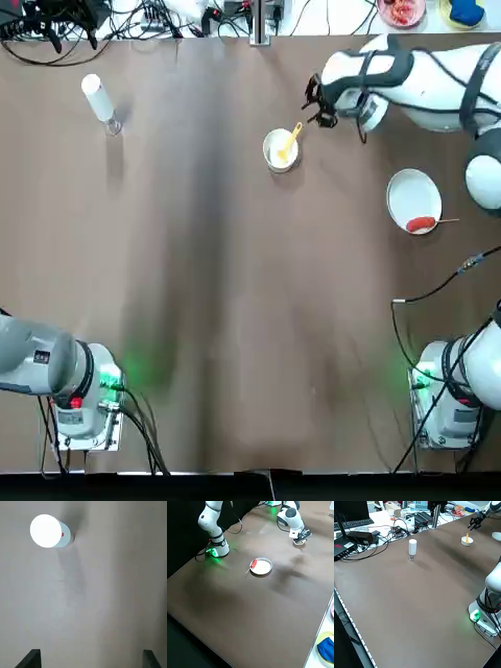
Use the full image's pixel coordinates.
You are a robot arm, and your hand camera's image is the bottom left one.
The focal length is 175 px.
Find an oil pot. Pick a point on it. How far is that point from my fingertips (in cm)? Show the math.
Where the fingertips would meet: at (92, 652), depth ≈ 15.6 cm
Oil pot: at (49, 530), depth ≈ 32.3 cm
Forward = object depth − fingertip depth = 32.3 − 15.6 = 16.7 cm
Right of the fingertips ≈ -9.1 cm
Down from the fingertips ≈ -17.3 cm
Straight-line distance = √(forward² + right² + down²) = √(16.7² + (-9.1)² + (-17.3)²) = 25.7 cm
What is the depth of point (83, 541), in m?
0.499
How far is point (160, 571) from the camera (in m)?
0.529
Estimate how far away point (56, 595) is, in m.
0.541
